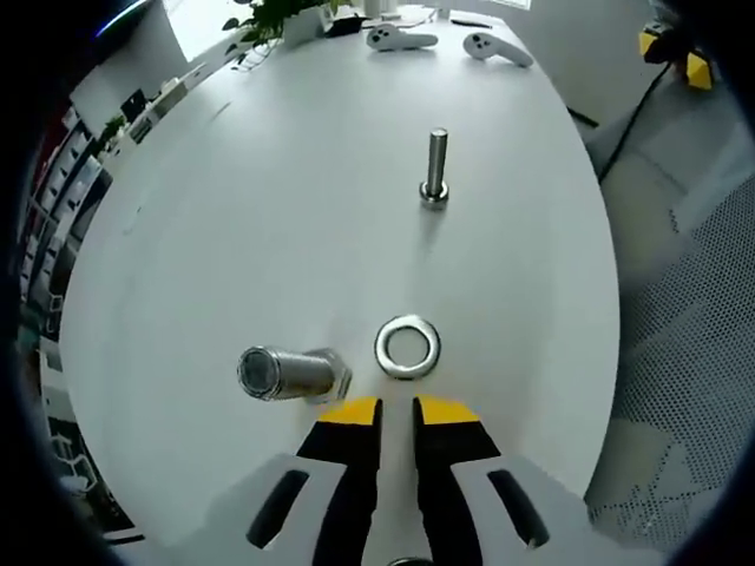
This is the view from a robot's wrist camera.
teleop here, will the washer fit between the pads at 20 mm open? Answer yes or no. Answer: no
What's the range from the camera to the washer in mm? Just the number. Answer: 140
